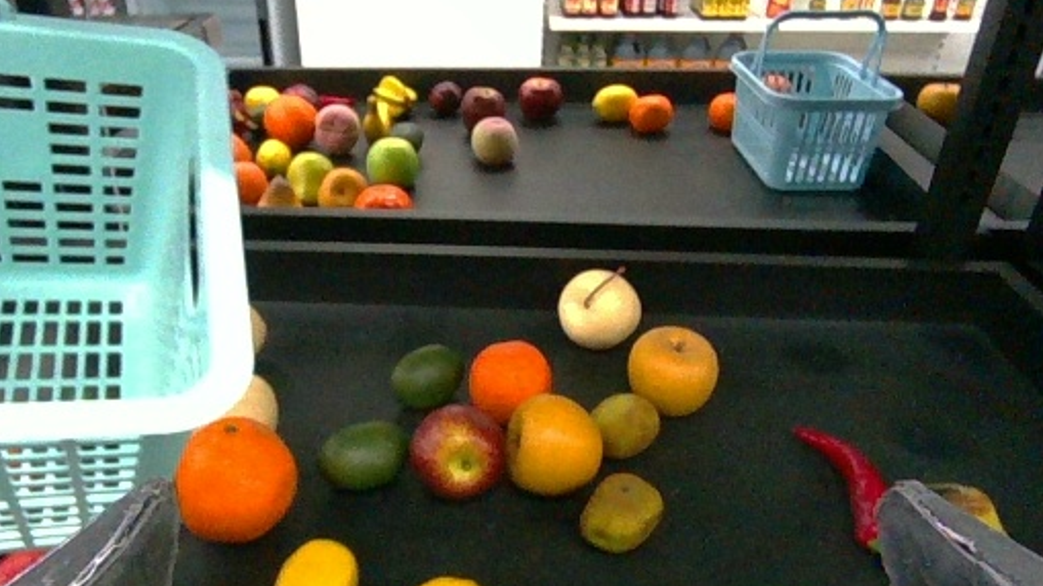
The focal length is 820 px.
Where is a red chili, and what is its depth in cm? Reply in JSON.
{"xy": [845, 472], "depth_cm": 71.3}
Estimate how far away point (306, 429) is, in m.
0.791
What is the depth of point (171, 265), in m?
0.583
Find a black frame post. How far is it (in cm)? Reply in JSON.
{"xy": [998, 52], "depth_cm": 86.3}
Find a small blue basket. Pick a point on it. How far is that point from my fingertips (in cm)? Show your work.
Where the fingertips would meet: pixel (519, 510), depth ~ 10.0 cm
Small blue basket: pixel (814, 113), depth ~ 127.0 cm
Ahead = object depth - fingertip depth = 127.0 - 10.0 = 117.0 cm
Right of the fingertips ~ 55.4 cm
Down from the fingertips ~ -35.7 cm
Straight-line distance = sqrt(ahead**2 + right**2 + down**2) = sqrt(117.0**2 + 55.4**2 + (-35.7)**2) = 134.3 cm
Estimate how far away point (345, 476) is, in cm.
69.1
